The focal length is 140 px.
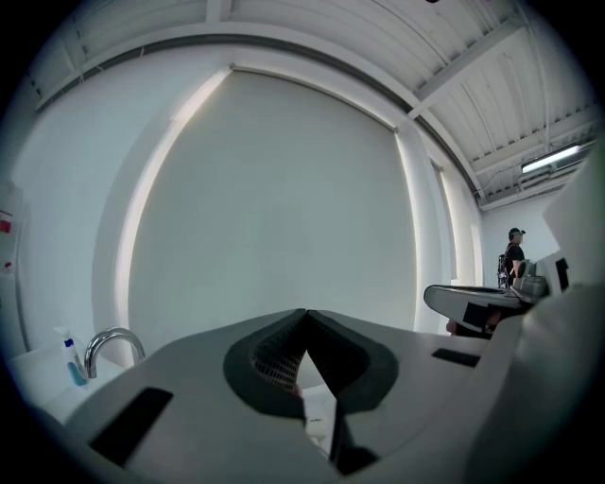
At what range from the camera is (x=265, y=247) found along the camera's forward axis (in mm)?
492

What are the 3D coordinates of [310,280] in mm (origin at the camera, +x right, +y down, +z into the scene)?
(26, 149, 532)

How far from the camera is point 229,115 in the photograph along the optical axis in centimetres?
51.2

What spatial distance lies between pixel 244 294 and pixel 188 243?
10.08 inches

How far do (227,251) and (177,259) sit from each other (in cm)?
17.7

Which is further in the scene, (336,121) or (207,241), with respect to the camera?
(336,121)

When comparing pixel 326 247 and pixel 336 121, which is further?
pixel 336 121

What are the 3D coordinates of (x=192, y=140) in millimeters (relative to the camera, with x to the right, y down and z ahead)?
(-476, -433, 442)

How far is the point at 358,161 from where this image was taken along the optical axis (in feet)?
2.45

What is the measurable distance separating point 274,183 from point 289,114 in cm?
47.5

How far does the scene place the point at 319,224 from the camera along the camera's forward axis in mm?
583

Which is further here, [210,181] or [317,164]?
[317,164]

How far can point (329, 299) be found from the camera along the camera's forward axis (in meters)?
0.55

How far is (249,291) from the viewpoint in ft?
1.47

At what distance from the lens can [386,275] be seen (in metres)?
0.69

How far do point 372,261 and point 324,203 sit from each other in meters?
0.37

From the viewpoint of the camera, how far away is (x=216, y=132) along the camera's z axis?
483 millimetres
